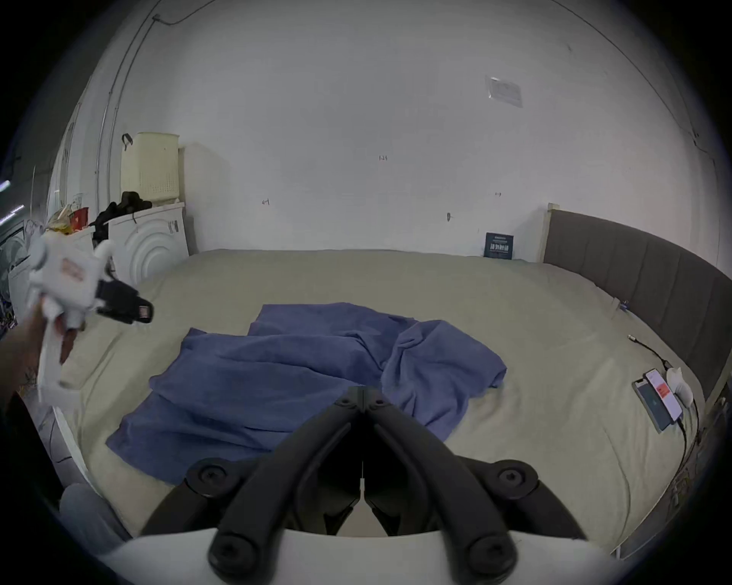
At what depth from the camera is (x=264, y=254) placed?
97.2 centimetres

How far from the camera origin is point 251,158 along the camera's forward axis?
0.953 meters

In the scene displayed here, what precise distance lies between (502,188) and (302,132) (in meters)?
1.070

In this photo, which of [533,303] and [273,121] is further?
[273,121]

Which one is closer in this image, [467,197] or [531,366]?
[531,366]

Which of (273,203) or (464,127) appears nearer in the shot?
(464,127)

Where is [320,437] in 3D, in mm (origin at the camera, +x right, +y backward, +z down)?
(-16, -65, 51)

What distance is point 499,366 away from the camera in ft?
0.829

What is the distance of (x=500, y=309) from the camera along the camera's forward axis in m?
0.456

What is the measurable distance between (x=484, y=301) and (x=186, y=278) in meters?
1.021

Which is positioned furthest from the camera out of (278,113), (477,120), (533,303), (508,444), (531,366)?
(278,113)

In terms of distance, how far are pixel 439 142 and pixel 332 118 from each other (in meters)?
0.545

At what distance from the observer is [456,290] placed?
0.563m

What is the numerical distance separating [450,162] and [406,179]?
24.3 cm

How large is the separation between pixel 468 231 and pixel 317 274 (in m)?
0.797

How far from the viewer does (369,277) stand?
26.07 inches

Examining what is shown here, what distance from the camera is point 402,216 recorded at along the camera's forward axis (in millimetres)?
1021

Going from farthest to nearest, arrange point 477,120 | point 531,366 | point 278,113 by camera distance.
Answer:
point 278,113 > point 477,120 > point 531,366

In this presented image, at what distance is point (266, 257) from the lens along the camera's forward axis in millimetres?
923

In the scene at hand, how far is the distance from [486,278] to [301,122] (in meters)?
1.136

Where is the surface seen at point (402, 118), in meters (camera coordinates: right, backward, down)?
(0.178, -0.821, -0.850)

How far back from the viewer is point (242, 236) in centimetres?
113.9

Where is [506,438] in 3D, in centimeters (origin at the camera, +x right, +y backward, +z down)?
(16.7, -18.3, 17.2)
